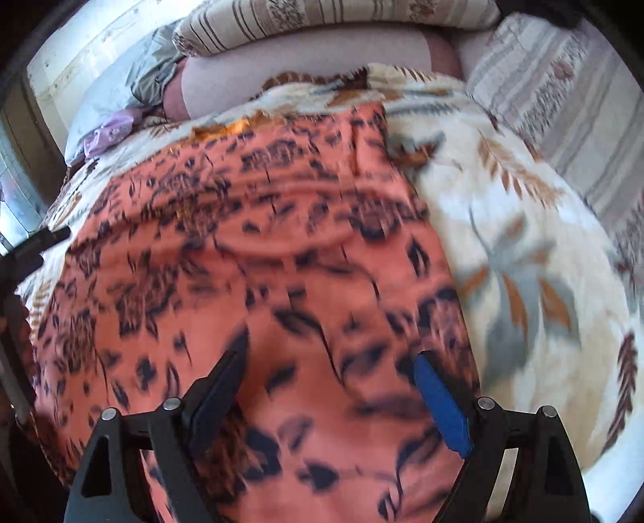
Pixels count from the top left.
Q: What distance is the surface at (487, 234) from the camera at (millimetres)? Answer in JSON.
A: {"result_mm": 170}
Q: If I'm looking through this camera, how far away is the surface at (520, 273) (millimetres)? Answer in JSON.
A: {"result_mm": 141}
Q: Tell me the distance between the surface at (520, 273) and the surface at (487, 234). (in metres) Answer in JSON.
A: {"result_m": 0.045}
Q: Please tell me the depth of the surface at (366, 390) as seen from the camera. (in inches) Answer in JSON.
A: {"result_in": 4.7}
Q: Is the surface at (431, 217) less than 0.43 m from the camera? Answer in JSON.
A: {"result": true}
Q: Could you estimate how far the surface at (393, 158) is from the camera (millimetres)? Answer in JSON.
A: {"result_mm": 242}
